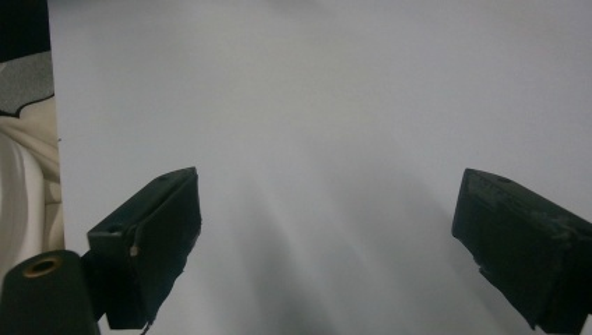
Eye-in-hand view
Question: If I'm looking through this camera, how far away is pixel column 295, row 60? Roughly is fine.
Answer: About 233 millimeters.

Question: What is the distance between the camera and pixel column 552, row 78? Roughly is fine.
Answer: About 200 millimeters.

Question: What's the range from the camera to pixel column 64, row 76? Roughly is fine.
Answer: About 246 millimeters.

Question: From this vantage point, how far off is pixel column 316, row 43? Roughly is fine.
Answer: About 244 millimeters.

